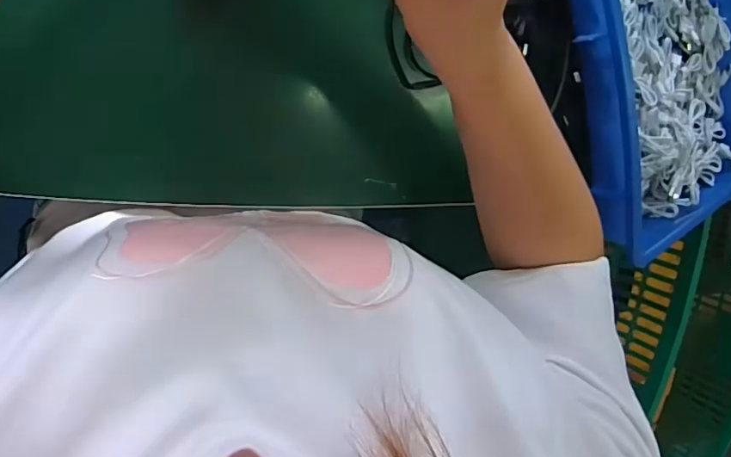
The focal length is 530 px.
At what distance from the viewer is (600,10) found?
16.24 inches

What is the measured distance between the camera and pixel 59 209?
48.8cm

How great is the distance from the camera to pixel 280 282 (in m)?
0.25

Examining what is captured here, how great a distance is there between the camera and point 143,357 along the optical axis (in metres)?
0.21

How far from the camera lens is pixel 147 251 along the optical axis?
0.797ft

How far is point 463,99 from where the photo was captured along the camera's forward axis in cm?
29.9
